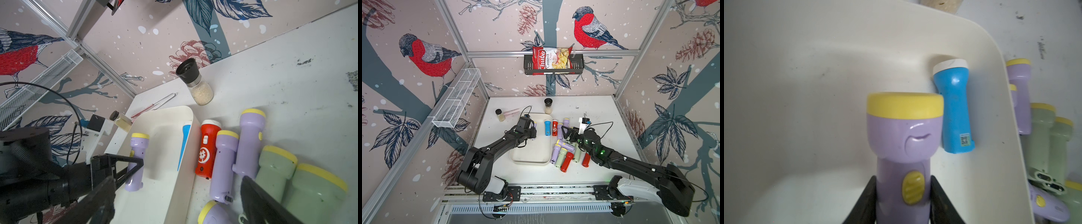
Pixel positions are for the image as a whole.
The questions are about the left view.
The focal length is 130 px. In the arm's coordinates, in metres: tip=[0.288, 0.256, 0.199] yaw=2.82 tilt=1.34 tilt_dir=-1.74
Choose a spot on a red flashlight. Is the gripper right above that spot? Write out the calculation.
Red flashlight: pixel (207, 151)
Spot straight below the gripper: (242, 222)
Error right in the image ≈ -0.025 m
Error up in the image ≈ 0.108 m
Image right, in the arm's axes = (cos(yaw), sin(yaw)) = (cos(2.82), sin(2.82)) = (-0.949, 0.316)
Image up, in the arm's axes = (-sin(yaw), cos(yaw)) = (-0.316, -0.949)
Move = error right * image right + error up * image up = -0.025 * (-0.949, 0.316) + 0.108 * (-0.316, -0.949) = (-0.010, -0.110) m
New position = tip + move = (0.288, 0.256) + (-0.010, -0.110) = (0.278, 0.146) m
Length of the move = sqrt((-0.010)^2 + (-0.110)^2) = 0.110 m
Lined up (within 0.02 m)? 0.110 >= 0.02, so no
